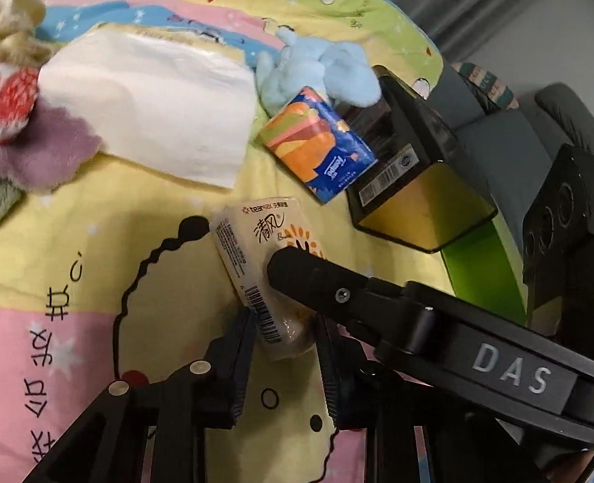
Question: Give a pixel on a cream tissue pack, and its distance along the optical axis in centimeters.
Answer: 264,278, 11 cm

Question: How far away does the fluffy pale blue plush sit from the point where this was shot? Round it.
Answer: In camera coordinates, the fluffy pale blue plush has a depth of 20 cm.

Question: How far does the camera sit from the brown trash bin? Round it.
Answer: I can't spot any brown trash bin.

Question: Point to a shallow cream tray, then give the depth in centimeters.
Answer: I can't find the shallow cream tray in this picture.

